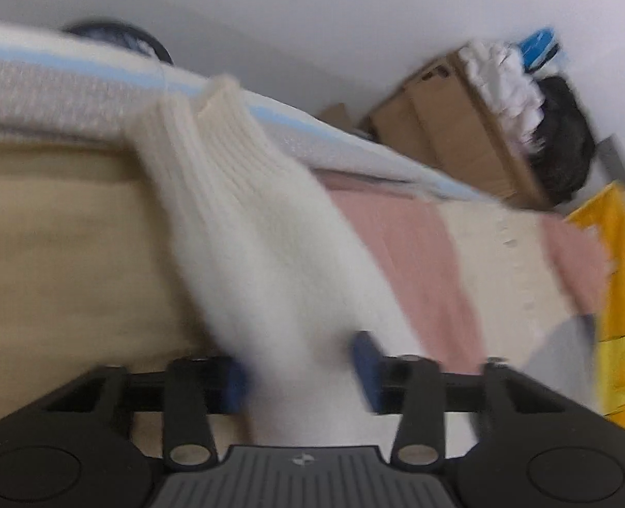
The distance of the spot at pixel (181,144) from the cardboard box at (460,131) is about 84.1 centimetres.
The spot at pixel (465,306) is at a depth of 29.2 centimetres.
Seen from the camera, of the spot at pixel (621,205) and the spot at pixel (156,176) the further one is the spot at pixel (621,205).
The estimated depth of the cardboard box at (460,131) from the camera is 83.8 centimetres.
